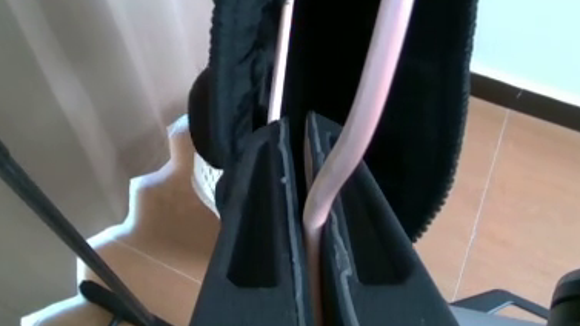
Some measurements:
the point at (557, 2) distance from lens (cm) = 129.9
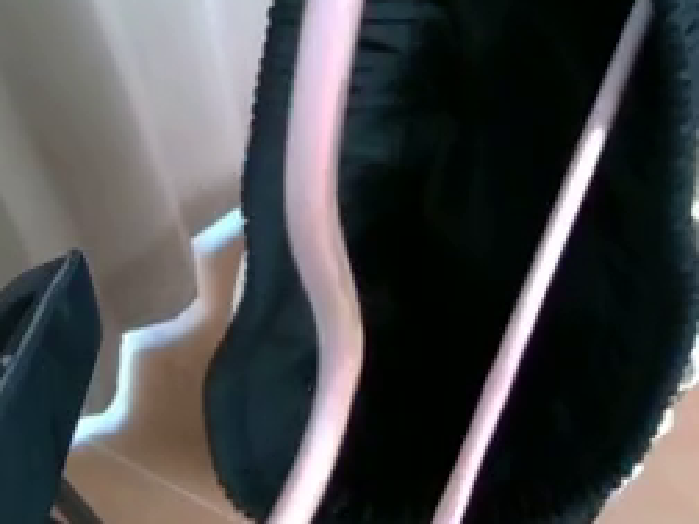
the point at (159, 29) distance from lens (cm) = 100.5
